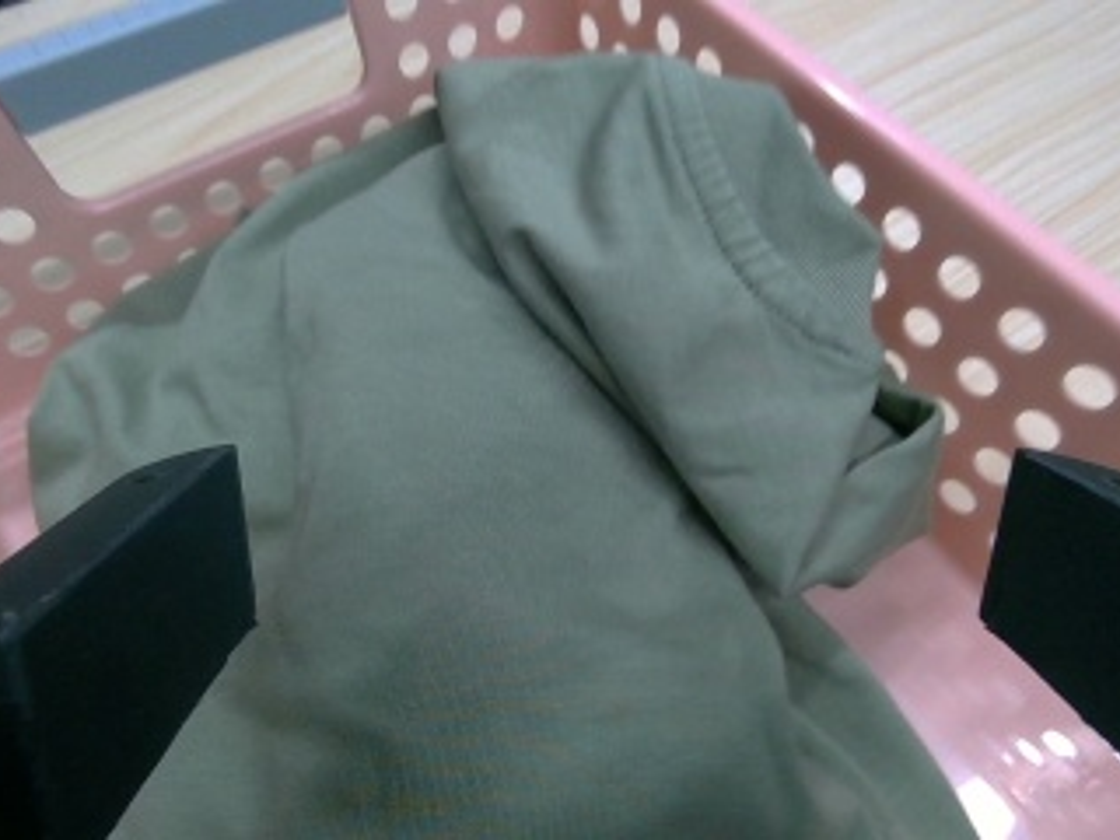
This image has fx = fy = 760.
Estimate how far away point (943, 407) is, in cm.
16.4
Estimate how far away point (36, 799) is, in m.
0.056
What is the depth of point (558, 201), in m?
0.156
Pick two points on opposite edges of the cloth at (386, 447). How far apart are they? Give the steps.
True span ~ 20.0 cm
Endpoints: (33, 447), (936, 447)
Apparent span = 936 - 33 = 903 px
